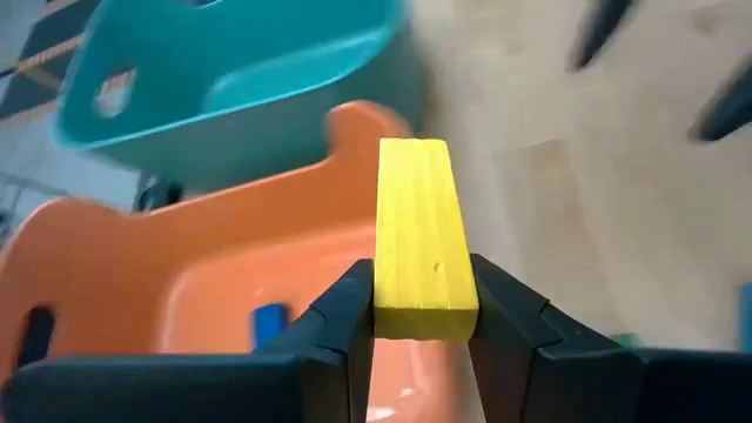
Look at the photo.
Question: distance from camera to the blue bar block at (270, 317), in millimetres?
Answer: 277 millimeters

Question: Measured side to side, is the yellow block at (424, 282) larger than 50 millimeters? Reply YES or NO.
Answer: NO

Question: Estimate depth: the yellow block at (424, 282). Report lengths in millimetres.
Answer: 86 millimeters

